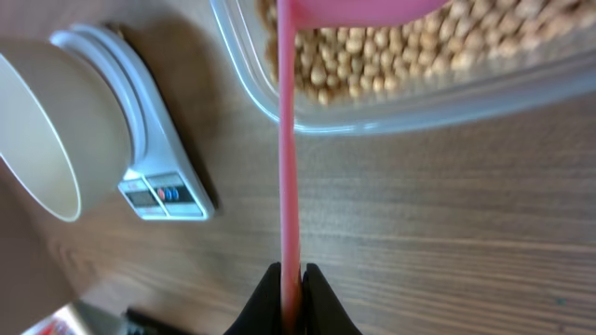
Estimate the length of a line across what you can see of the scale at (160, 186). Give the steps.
Actual span ~ 21.7 cm
Opposite edges: (83, 24), (176, 220)
Span in the image = sqrt((176 - 83)**2 + (220 - 24)**2) = 217 px
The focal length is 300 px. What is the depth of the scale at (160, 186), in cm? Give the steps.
Distance = focal length * actual span / span in the image = 300 * 21.7 / 217 = 30.0 cm
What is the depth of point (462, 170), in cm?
17.8
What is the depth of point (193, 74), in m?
0.260
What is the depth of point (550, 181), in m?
0.157
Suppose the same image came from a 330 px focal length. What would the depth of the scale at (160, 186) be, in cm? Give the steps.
Distance = focal length * actual span / span in the image = 330 * 21.7 / 217 = 33.0 cm
